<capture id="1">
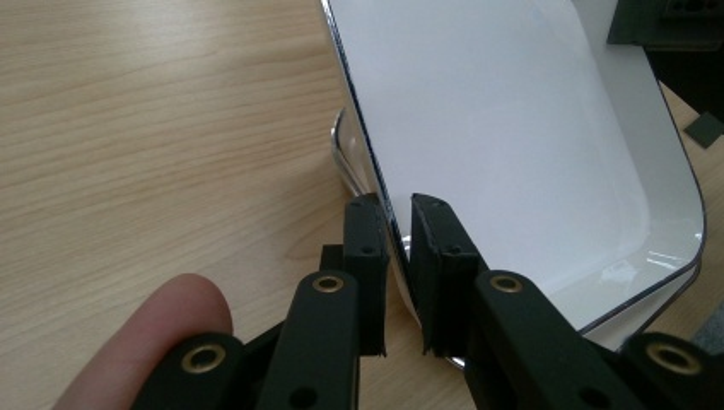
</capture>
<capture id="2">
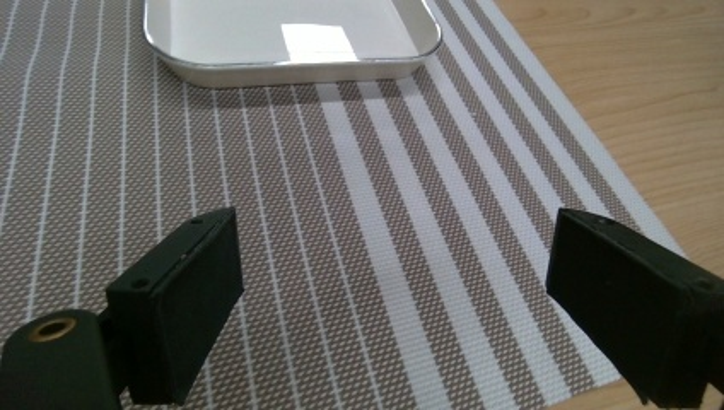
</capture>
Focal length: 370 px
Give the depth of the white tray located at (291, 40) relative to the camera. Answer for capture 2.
20.7 centimetres
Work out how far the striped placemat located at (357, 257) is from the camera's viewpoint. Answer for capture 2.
14.6 centimetres
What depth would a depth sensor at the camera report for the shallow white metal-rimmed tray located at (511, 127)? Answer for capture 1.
16.8 centimetres
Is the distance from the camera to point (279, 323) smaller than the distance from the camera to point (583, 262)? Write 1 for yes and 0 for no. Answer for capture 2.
0
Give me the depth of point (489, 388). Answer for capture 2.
12.9 centimetres
